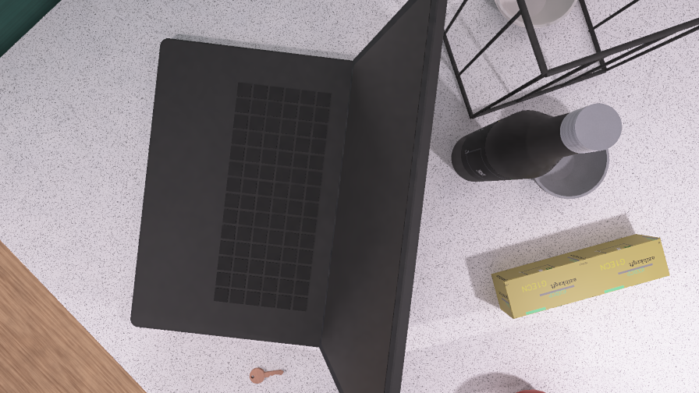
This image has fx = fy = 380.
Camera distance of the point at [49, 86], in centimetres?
around 46.8 cm
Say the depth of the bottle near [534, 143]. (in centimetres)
around 29.5 cm
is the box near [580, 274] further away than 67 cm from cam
nope
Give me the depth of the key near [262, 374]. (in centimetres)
around 47.3 cm
